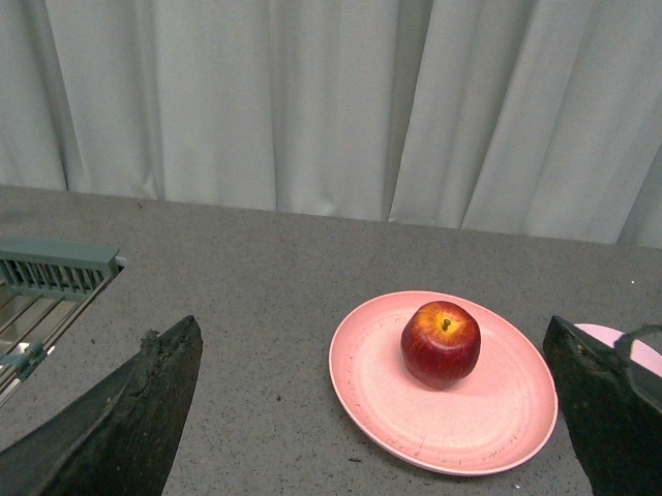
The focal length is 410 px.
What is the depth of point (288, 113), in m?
0.66
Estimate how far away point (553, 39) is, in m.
0.54
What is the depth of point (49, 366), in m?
0.44
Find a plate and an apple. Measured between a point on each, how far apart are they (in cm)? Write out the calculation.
Plate: at (481, 426), depth ≈ 39.5 cm
Apple: at (440, 341), depth ≈ 39.1 cm
Gap across the image ≈ 9.3 cm
Depth gap = 39.5 - 39.1 = 0.4 cm
Straight-line distance = √(gap across the image² + depth gap²) = √(9.3² + 0.4²) = 9.3 cm
